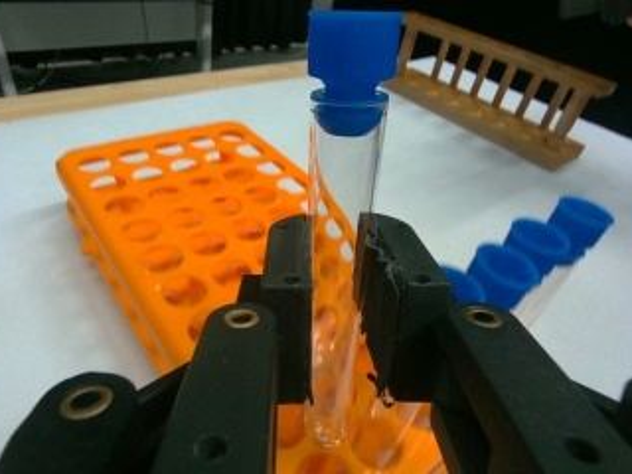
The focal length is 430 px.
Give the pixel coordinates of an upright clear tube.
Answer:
[342,245]

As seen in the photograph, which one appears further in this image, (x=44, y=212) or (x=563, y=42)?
(x=563, y=42)

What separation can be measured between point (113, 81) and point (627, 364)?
6.932 feet

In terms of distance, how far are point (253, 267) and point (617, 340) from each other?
230 millimetres

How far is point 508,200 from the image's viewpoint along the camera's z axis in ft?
1.25

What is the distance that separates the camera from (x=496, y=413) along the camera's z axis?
2.17 inches

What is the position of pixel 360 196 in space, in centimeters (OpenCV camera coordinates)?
(0.8, -0.7, 8.0)

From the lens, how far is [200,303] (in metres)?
0.17

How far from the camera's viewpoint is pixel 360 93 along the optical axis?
71 millimetres

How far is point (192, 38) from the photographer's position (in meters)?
1.79

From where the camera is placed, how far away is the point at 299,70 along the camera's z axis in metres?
0.61

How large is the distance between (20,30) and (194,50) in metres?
0.94

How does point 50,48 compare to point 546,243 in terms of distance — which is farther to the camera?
point 50,48

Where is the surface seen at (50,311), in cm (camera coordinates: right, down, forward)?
(-13.6, 3.8, 21.3)

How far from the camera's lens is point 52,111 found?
0.41 m

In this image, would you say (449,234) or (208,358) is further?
(449,234)

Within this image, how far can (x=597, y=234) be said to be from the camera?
0.14m

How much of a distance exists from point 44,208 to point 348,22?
0.27m
